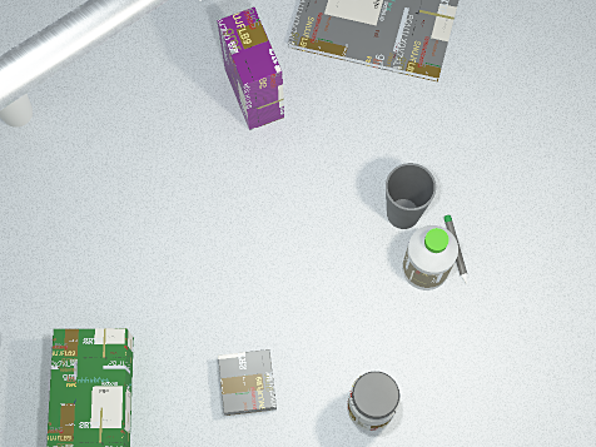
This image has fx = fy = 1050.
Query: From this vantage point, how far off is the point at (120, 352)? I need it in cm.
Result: 139
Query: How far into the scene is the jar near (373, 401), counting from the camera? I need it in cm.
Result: 132
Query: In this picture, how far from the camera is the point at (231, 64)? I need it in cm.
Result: 147
